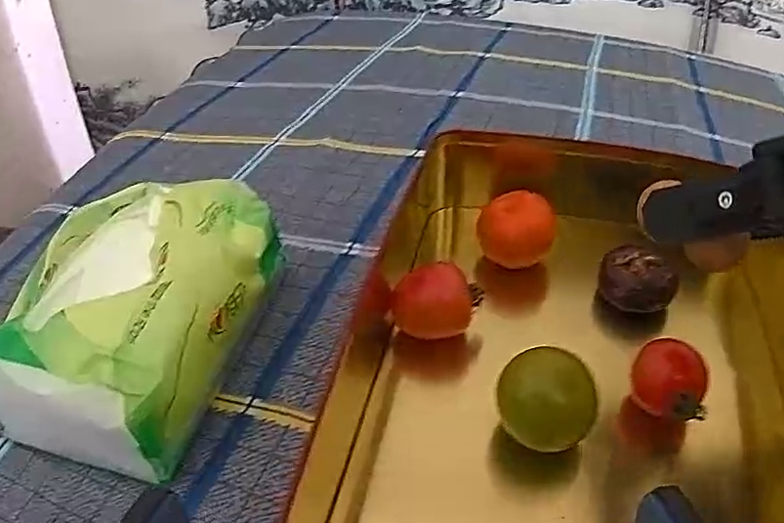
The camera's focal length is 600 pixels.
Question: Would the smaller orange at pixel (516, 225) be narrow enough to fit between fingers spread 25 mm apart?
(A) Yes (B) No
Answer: B

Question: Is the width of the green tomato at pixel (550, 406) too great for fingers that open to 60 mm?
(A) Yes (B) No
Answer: B

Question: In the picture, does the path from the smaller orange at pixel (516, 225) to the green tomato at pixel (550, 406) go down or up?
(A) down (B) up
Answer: A

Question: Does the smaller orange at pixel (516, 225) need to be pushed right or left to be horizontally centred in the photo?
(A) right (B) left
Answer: B

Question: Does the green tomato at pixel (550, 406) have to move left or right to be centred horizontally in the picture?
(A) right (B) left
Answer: B

